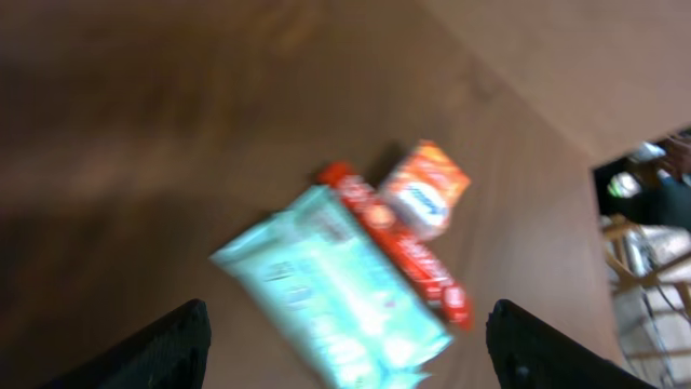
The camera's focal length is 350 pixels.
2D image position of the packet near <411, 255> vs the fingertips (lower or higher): higher
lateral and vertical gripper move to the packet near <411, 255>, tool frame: 1.9 inches right and 3.2 inches down
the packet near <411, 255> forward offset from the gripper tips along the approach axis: 5.6 inches
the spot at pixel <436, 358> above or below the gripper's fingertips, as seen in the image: below
